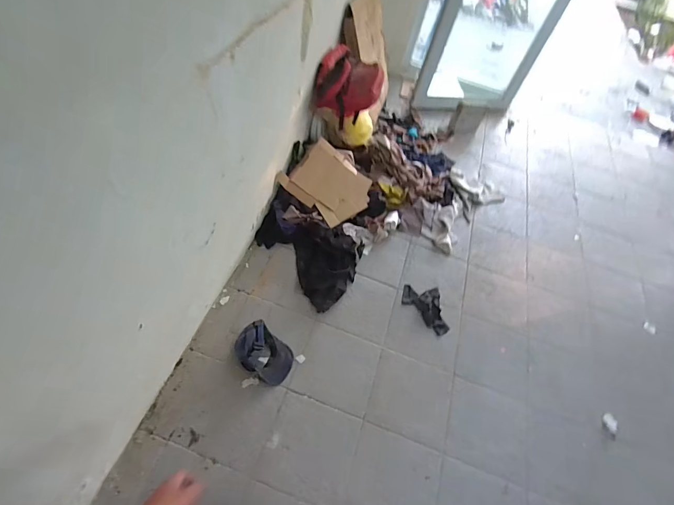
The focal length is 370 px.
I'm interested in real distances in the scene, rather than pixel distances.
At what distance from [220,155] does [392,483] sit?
115.9 cm

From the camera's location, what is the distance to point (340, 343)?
144.4 cm

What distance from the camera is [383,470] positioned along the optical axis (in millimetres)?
1218

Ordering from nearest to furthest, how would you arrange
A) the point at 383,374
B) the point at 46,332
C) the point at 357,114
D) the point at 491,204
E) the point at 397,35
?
the point at 46,332
the point at 383,374
the point at 357,114
the point at 491,204
the point at 397,35

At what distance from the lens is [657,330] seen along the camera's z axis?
162.5 cm

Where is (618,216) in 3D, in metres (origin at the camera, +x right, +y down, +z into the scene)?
(1.498, -0.192, 2.038)

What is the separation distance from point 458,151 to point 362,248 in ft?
3.29

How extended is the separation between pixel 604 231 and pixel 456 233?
0.81 metres

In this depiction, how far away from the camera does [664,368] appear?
1.54 meters

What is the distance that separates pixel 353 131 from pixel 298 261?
2.435ft

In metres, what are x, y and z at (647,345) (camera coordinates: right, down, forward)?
(1.277, 0.382, 1.588)

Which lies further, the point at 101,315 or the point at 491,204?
the point at 491,204

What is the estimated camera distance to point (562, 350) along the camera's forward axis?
1.55 m

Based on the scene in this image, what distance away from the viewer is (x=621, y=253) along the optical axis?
187.7 cm

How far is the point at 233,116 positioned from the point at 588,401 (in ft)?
5.27

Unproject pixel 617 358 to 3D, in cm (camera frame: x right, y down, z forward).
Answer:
(112.5, 42.8, 154.5)

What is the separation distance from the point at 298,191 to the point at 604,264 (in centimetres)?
149.5

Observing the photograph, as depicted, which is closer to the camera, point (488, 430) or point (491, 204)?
point (488, 430)

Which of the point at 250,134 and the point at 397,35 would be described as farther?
the point at 397,35

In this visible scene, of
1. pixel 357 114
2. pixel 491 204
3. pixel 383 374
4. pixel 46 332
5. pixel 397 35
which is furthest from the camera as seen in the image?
pixel 397 35

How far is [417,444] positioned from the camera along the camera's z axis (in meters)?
1.27

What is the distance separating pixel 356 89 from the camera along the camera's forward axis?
1.71 metres

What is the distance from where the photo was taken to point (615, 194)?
215.3cm
